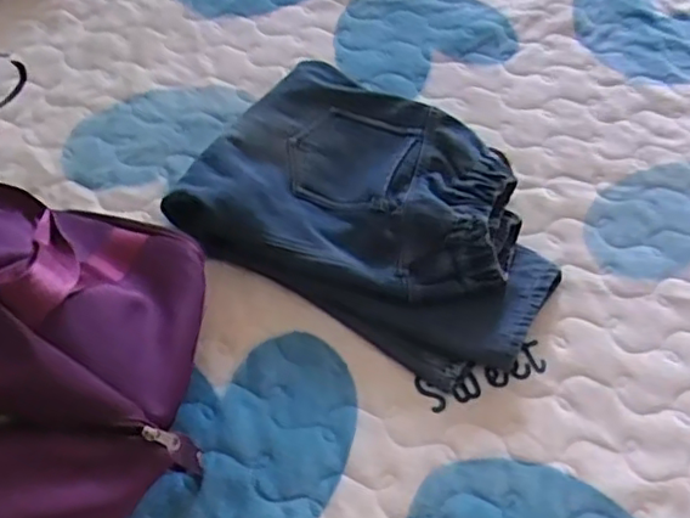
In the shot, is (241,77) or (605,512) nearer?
(605,512)

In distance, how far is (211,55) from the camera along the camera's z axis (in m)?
0.913

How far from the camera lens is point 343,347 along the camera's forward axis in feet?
2.309

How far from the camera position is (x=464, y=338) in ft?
2.250

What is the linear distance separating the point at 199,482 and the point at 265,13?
0.637 m

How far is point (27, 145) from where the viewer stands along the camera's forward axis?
79.4 cm

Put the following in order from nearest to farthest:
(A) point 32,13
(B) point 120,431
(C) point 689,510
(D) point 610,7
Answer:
1. (B) point 120,431
2. (C) point 689,510
3. (A) point 32,13
4. (D) point 610,7

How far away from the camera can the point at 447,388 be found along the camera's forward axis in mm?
678

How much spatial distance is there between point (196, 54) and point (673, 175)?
613 mm

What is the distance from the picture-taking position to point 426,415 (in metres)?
0.663

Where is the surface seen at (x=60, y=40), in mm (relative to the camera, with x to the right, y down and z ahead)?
(-359, -275, 894)

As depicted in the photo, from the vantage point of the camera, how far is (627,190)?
846 millimetres

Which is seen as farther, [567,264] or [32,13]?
[32,13]

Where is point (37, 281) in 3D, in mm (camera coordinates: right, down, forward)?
(-217, 16, 499)

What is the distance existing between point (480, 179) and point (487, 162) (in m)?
0.026

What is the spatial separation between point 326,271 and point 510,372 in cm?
20.6

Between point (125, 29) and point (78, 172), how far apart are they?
0.241 m

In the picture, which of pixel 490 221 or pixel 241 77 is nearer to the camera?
pixel 490 221

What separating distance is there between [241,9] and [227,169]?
330 millimetres

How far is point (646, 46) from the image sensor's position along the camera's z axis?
3.229 feet

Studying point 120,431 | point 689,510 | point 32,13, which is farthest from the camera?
point 32,13

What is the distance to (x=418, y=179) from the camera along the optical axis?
2.504 ft

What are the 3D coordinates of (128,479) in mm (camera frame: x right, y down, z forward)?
(-154, 157, 505)
